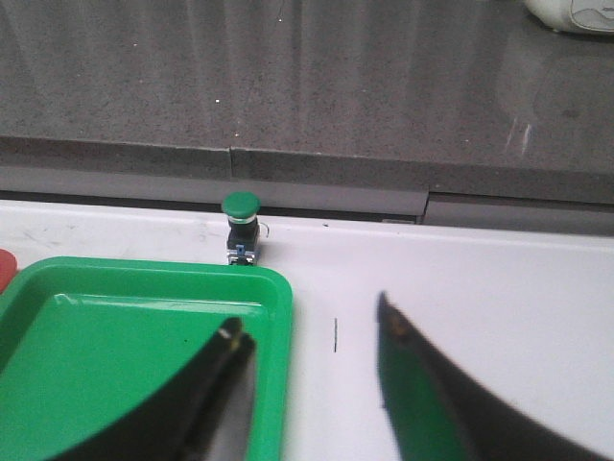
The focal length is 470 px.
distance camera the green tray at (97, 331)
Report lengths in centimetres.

43.5 centimetres

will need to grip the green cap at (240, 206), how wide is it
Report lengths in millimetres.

37 millimetres

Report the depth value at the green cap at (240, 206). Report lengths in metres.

0.468 metres

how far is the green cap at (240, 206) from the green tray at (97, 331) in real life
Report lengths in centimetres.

17.4 centimetres

